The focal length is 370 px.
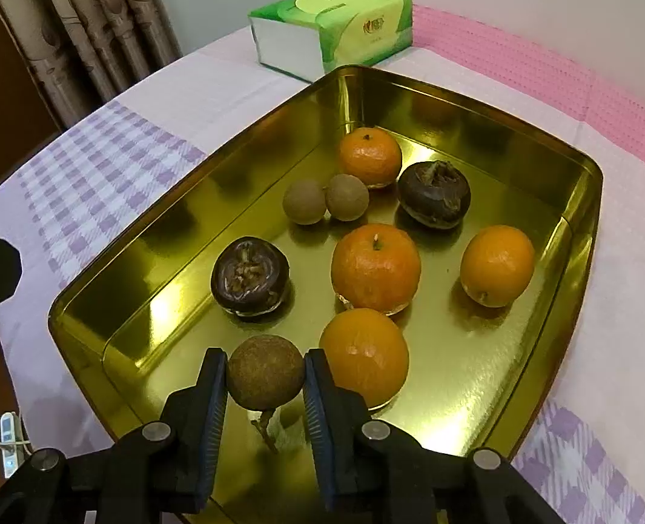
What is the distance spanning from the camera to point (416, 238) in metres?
0.216

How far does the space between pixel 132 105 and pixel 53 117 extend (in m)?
0.858

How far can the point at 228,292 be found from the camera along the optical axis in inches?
7.19

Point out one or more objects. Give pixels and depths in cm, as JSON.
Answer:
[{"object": "gold metal tray", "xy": [97, 332], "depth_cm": 17.7}, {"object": "brown longan", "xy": [267, 372], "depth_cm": 11.2}, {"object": "orange", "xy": [364, 357], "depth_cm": 14.3}, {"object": "green tissue box", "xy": [334, 26], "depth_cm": 28.1}]

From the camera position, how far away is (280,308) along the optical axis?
0.650 ft

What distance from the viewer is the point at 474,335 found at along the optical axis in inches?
7.01

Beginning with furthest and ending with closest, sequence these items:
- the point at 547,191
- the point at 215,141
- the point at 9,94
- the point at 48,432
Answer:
1. the point at 9,94
2. the point at 215,141
3. the point at 547,191
4. the point at 48,432

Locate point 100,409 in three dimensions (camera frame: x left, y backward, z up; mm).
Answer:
(85, -120, -59)

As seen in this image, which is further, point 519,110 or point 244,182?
point 519,110

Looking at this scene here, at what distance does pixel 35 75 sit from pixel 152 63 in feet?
1.254

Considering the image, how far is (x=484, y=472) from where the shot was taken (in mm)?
67

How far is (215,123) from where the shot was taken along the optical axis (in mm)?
305

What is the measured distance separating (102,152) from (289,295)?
10.04 inches

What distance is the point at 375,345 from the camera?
5.68 inches

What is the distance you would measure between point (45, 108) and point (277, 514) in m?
1.242

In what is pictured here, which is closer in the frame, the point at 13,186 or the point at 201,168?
the point at 201,168

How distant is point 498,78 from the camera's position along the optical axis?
0.332m

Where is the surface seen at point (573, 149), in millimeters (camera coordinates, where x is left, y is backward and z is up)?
(-153, -179, 65)
